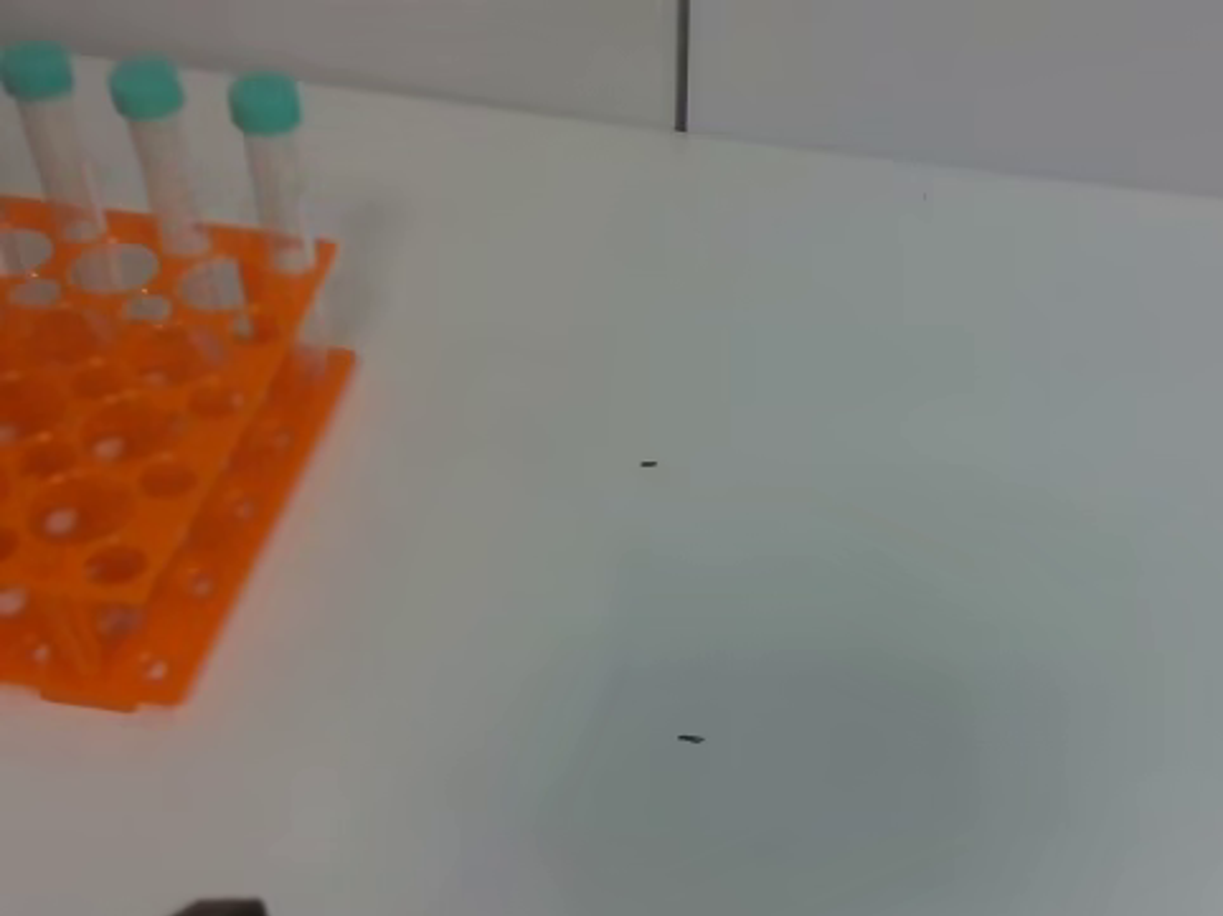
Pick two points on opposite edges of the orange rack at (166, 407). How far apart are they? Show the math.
True size ≈ 14.5 cm
Edge pixels: (177, 260), (177, 701)
Size in the image = 701 − 260 = 441 px
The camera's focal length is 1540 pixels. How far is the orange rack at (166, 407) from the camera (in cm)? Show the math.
Depth = focal length × true size ÷ size in the image = 1540 × 14.5 ÷ 441 = 50.6 cm
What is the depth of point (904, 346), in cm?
61.4
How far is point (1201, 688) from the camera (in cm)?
50.8
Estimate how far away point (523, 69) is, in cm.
68.4
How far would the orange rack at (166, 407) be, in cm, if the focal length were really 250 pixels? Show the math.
Depth = focal length × true size ÷ size in the image = 250 × 14.5 ÷ 441 = 8.2 cm
